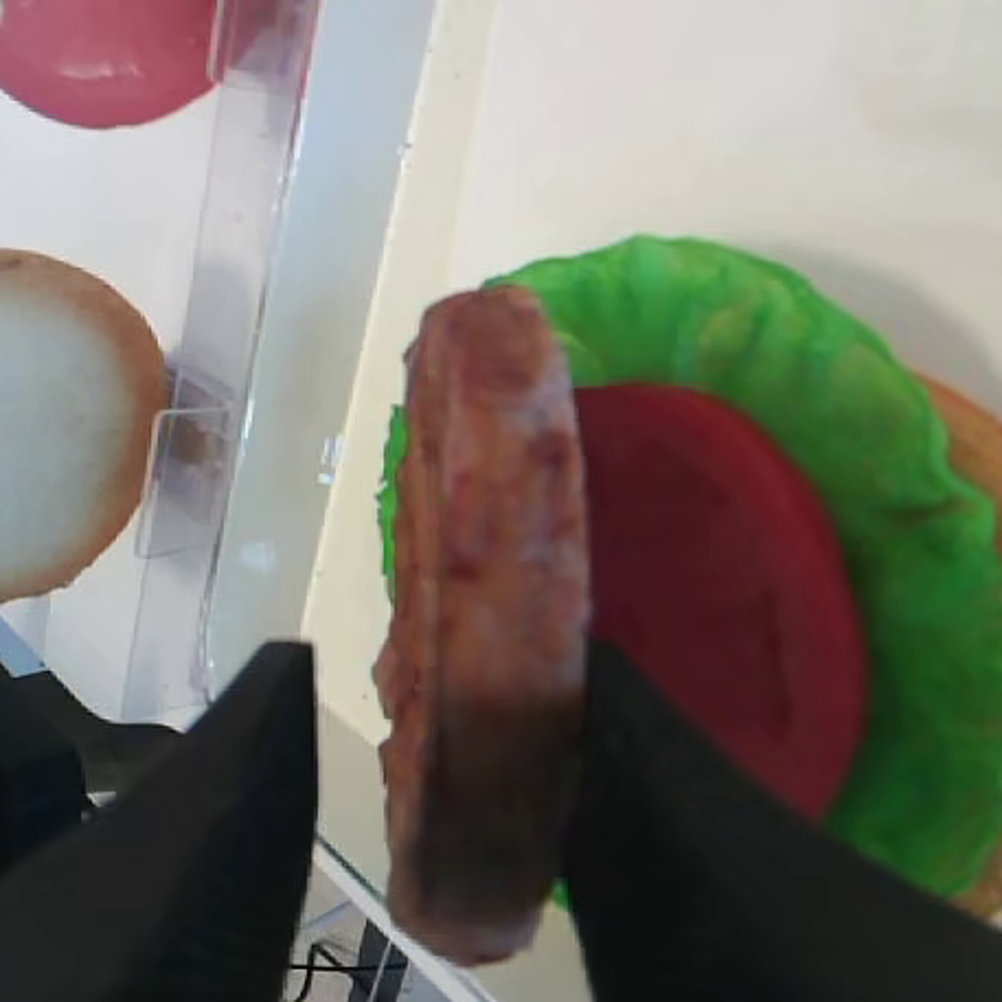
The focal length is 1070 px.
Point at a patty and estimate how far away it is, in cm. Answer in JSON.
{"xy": [485, 639], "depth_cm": 11.1}
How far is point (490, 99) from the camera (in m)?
0.216
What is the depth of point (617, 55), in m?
0.196
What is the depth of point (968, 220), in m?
0.159
